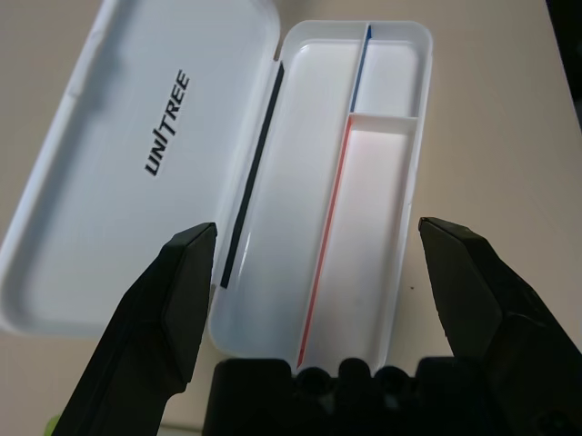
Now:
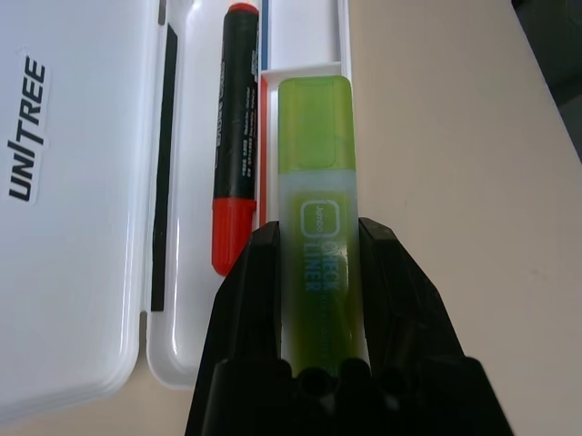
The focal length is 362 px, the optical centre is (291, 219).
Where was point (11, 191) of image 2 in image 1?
[146, 166]
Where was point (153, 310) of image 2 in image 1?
[221, 285]
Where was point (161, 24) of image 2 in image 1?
[275, 60]
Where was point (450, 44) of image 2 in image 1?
[514, 121]
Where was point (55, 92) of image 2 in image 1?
[192, 100]
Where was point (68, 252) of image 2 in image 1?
[171, 223]
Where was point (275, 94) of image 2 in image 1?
[357, 133]
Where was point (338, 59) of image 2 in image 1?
[415, 115]
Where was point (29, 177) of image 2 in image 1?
[160, 158]
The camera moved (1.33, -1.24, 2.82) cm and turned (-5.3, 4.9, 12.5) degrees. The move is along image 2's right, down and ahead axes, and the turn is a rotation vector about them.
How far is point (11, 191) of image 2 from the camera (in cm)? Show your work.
Same point in image 1: (146, 166)
Lens distortion: small
Without the rotation = (146, 166) rotated by (5.3, -4.9, -12.5) degrees = (94, 167)
Shift in x = 94 - 11 = 83 px
Pixels from centre = 94 - 291 = -197 px
Depth = (focal length * move right - pixels from centre * move ahead) / shift = (362 * 1.33 - (-197) * 2.82) / 83 = (481.46 - (-555.54)) / 83 = 1037 / 83 = 12.5 cm
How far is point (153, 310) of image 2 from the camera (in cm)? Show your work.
Same point in image 1: (221, 285)
Lens distortion: small
Without the rotation = (221, 285) rotated by (5.3, -4.9, -12.5) degrees = (202, 269)
Shift in x = 202 - 153 = 49 px
Pixels from centre = 202 - 291 = -89 px
Depth = (focal length * move right - pixels from centre * move ahead) / shift = (362 * 1.33 - (-89) * 2.82) / 49 = (481.46 - (-250.98)) / 49 = 732.44 / 49 = 14.9 cm
